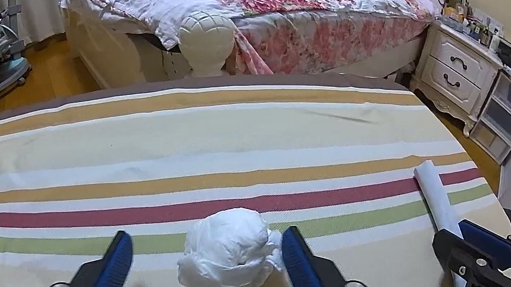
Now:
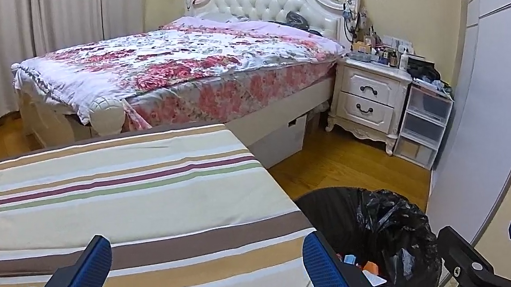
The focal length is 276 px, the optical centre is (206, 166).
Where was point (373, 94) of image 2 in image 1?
[463, 68]
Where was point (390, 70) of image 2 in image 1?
[482, 48]
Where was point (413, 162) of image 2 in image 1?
[486, 151]
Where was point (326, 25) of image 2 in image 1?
out of view
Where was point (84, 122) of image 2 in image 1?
[168, 45]
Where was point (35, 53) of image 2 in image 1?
out of view
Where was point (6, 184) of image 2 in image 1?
[38, 169]
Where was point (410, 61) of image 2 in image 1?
[501, 45]
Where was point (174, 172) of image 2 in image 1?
[407, 187]
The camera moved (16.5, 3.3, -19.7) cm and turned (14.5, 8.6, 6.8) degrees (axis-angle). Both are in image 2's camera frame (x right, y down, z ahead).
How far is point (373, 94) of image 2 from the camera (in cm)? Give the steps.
In image 1: (463, 68)
Lens distortion: too large to triangulate
Estimated depth ≈ 152.0 cm
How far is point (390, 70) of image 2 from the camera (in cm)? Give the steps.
In image 1: (482, 48)
Lens distortion: too large to triangulate
Estimated depth ≈ 143.7 cm
